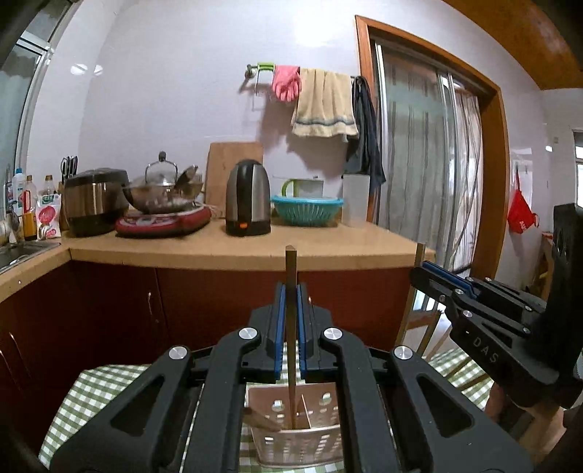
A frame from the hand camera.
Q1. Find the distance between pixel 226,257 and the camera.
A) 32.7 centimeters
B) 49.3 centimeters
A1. B

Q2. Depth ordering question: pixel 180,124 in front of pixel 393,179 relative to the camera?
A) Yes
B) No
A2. A

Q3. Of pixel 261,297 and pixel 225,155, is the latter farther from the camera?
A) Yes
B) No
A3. A

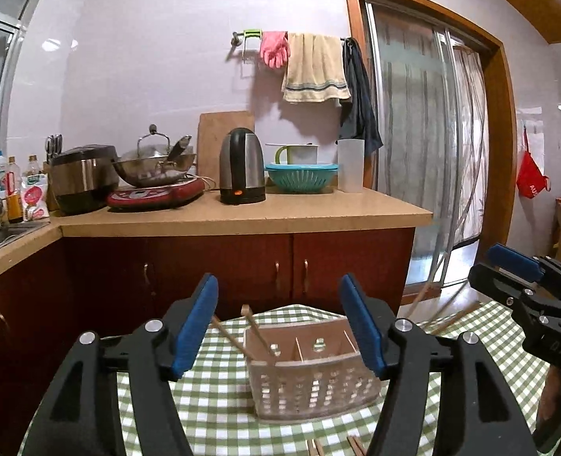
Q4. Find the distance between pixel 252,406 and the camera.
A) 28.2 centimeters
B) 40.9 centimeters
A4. A

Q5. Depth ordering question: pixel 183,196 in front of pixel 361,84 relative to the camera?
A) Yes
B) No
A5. A

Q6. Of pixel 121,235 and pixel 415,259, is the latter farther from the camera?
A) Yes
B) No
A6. A

